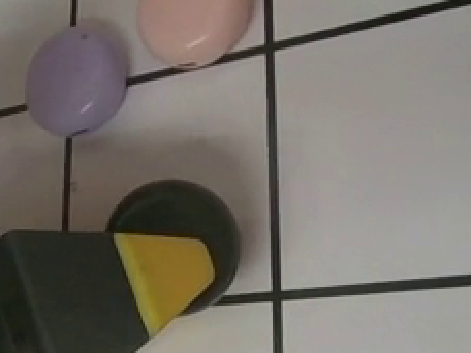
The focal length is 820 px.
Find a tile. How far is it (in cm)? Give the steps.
Location: (422, 131)
Edge pixels: (396, 24), (422, 275)
Size in the image = √((422 − 396)² + (275 − 24)²) = 252 px
Actual size ≈ 9.4 cm
Depth = focal length × actual size / size in the image = 820 × 9.4 / 252 = 30.6 cm
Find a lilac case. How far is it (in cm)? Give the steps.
Location: (75, 79)
Edge pixels: (77, 25), (77, 137)
Size in the image = 137 − 25 = 112 px
Actual size ≈ 4.9 cm
Depth = focal length × actual size / size in the image = 820 × 4.9 / 112 = 35.9 cm
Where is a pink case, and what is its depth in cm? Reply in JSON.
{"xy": [195, 3], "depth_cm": 32.7}
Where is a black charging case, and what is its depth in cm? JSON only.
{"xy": [191, 219], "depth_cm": 28.9}
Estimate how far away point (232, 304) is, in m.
0.31
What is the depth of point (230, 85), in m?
0.33
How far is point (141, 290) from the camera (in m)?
0.26
